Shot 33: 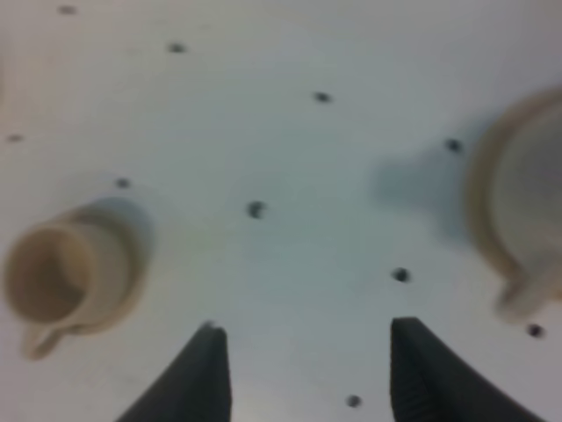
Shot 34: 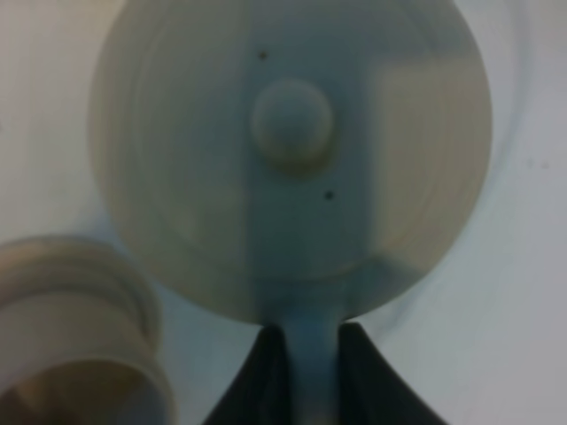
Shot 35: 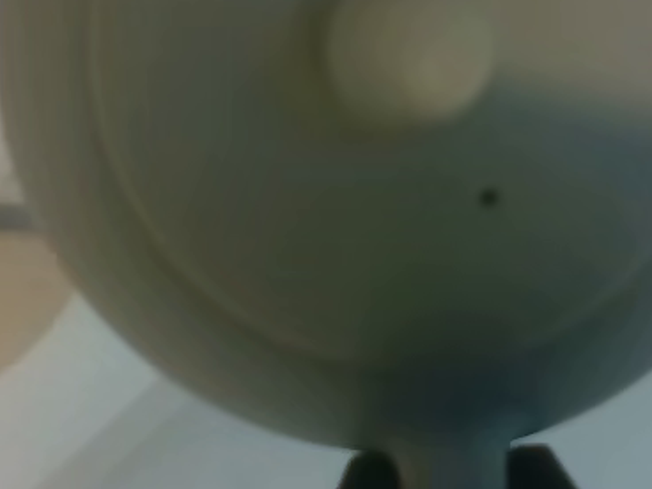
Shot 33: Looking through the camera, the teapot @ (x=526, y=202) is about two hundred twenty-three millimetres away.
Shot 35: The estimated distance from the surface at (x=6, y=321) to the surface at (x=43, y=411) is one hundred twenty-eight millimetres.
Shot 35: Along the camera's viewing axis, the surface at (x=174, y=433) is five hundred twenty-four millimetres out.
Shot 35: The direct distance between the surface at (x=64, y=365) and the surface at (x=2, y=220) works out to one hundred twenty-nine millimetres.
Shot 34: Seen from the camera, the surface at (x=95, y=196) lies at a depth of one hundred sixty-eight millimetres.
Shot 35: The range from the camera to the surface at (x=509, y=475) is one hundred six millimetres.
